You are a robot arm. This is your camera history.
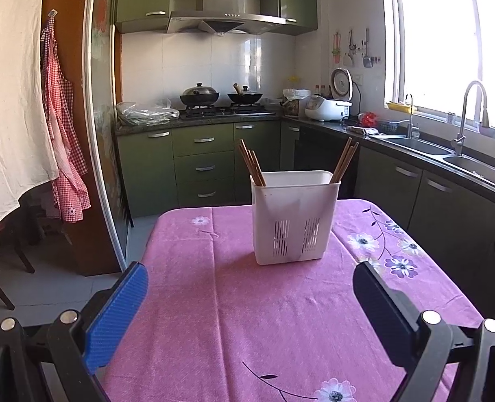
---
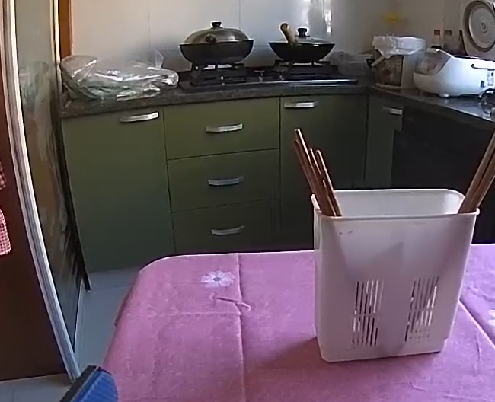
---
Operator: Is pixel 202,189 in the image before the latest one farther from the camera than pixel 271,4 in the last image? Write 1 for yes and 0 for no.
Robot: 0
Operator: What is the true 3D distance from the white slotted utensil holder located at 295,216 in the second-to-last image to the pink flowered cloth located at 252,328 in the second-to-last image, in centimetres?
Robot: 18.8 centimetres
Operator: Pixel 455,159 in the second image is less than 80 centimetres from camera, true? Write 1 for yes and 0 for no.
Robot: 0
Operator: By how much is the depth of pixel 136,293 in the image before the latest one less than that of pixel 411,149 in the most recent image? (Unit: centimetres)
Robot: 154.8 centimetres
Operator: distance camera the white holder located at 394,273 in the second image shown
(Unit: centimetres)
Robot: 39.2 centimetres
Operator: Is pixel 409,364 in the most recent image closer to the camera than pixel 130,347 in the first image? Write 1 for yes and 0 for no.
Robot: 0
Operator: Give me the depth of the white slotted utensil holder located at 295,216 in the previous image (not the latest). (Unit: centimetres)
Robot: 40.2 centimetres
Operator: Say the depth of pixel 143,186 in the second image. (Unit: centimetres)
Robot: 186.7 centimetres
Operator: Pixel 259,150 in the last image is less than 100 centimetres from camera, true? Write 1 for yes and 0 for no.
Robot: 0
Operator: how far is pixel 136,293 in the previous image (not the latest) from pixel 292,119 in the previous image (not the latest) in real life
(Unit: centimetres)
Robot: 185.2 centimetres
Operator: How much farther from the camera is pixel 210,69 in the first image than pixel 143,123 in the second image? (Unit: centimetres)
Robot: 30.4 centimetres
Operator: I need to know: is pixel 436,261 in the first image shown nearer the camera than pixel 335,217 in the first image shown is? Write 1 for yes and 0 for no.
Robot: 0
